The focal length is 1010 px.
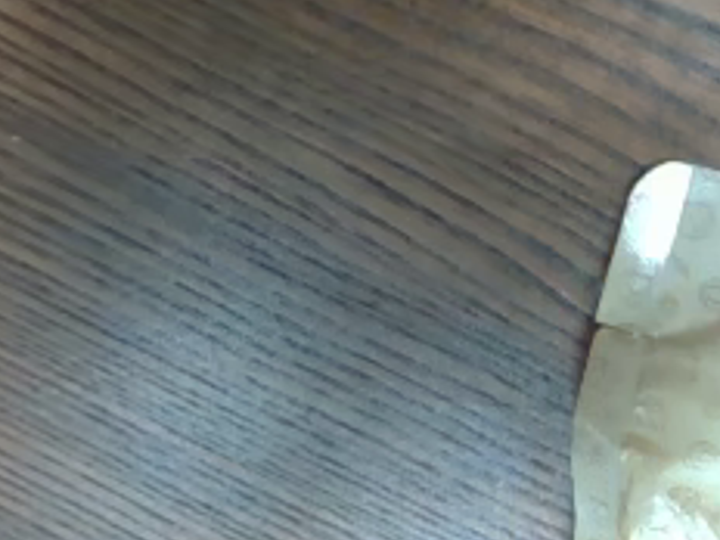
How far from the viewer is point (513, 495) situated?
184 mm

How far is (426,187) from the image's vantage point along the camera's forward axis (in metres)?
0.165

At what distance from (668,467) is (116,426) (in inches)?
3.94

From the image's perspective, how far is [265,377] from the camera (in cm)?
18.3

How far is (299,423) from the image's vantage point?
186 mm

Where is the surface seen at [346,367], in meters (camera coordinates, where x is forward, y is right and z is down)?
(0.180, -0.003, 0.017)

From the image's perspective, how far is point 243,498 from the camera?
0.638 ft

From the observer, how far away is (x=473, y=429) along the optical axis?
0.592 feet

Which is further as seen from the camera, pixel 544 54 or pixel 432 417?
pixel 432 417

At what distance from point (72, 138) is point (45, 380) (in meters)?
0.049

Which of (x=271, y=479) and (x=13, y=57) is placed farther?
(x=271, y=479)

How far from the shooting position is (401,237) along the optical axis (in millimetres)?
169

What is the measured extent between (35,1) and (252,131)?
42 millimetres

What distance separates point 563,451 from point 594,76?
6.6 centimetres

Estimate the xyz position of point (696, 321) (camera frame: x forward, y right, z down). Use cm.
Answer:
(15.8, 5.2, 0.8)

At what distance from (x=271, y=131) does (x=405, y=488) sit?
7.0 centimetres

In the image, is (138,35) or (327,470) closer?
(138,35)

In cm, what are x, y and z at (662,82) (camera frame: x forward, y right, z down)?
(15.3, 4.5, -2.8)

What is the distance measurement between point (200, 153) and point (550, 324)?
6.5cm

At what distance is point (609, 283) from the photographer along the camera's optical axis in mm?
164

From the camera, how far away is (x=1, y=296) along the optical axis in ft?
0.610
